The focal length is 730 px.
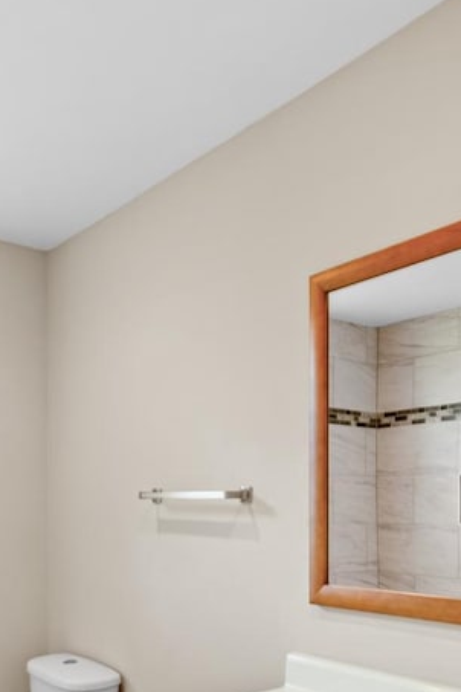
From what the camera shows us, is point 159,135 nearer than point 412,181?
No

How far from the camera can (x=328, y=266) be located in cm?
188

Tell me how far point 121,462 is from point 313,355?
0.99 m

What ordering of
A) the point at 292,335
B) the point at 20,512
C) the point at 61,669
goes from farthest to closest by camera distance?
1. the point at 20,512
2. the point at 61,669
3. the point at 292,335

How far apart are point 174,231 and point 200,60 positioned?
0.62m

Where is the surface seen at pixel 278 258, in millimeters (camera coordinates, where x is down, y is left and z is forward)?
(-217, -125, 2032)

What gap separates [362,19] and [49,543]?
2160 millimetres

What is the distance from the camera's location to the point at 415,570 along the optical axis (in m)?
1.54

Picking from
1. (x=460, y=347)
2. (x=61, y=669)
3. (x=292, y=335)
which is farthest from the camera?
(x=61, y=669)

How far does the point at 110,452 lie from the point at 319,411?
1056 mm

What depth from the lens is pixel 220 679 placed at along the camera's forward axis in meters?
1.97

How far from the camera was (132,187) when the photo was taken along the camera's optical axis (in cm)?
259

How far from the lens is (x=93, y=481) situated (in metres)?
2.68

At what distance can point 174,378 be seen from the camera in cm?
234

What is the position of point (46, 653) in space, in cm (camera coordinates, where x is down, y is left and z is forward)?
(127, 76, 282)

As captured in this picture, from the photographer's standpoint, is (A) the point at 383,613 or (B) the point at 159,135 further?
(B) the point at 159,135

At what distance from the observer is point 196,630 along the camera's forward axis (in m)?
2.09

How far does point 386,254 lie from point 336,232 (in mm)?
185

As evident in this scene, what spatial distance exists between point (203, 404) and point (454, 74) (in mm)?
1050

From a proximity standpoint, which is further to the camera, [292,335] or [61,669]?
[61,669]

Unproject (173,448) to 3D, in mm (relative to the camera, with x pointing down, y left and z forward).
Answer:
(331, 183, 2300)

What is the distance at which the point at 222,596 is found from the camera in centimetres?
202

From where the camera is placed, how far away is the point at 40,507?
295 centimetres
